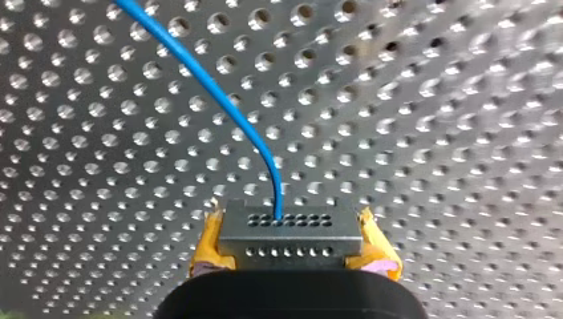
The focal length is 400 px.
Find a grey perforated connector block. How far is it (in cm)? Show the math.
Position in the image: (307, 241)
Edge pixels: (221, 235), (360, 235)
Size in the image = 360 - 221 = 139 px
Actual size ≈ 4.0 cm
Depth = focal length * actual size / size in the image = 400 * 4.0 / 139 = 11.5 cm
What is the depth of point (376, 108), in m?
0.207
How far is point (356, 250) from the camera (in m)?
0.114
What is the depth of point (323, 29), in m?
0.187
